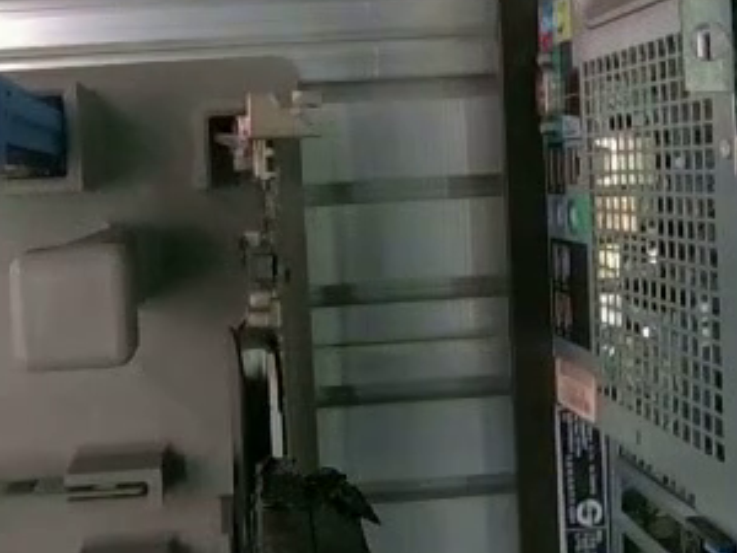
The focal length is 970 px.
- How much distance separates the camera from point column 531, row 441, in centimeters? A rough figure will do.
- Around 39 cm
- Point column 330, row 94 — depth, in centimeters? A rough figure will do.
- Around 38 cm
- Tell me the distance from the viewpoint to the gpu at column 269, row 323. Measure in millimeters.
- Around 304 mm
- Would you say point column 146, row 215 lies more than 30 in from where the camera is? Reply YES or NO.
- NO
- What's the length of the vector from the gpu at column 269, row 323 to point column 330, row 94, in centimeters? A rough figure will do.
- Around 11 cm
